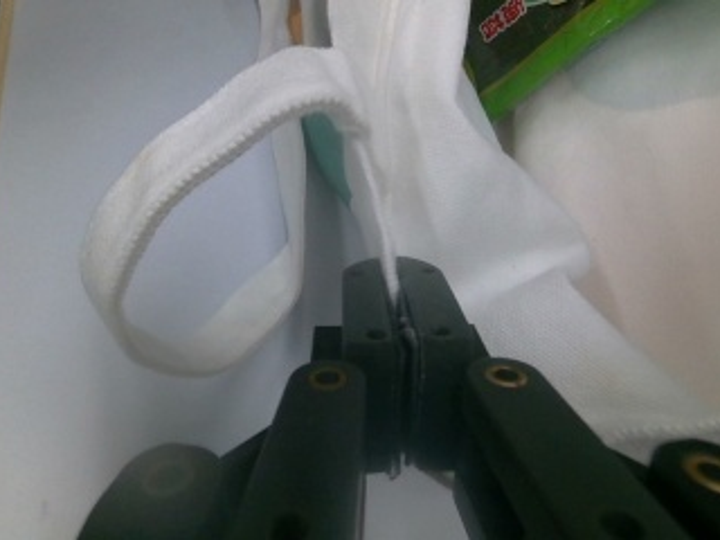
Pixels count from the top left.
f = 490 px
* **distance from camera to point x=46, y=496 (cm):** 17.7
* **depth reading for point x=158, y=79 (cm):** 25.2
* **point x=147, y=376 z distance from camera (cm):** 19.4
